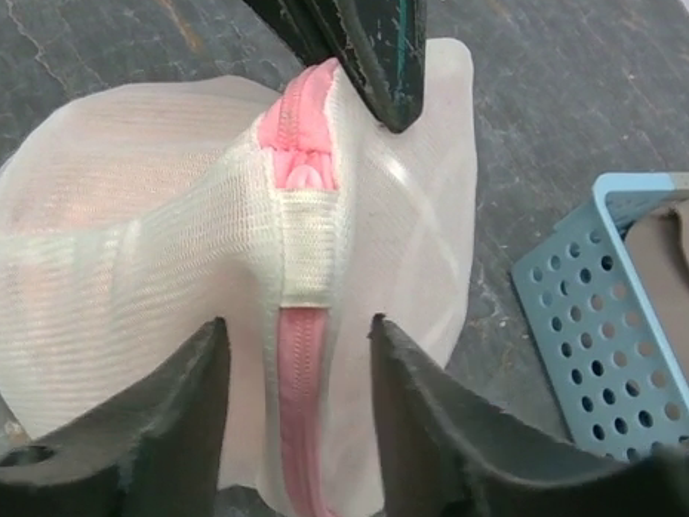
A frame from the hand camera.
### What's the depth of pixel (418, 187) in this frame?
0.167 metres.

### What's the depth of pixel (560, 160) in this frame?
0.462 metres.

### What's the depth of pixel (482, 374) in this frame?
0.348 metres.

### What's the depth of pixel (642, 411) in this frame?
0.311 metres.

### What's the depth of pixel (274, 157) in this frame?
0.131 metres.

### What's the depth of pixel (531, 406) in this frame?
0.353 metres.

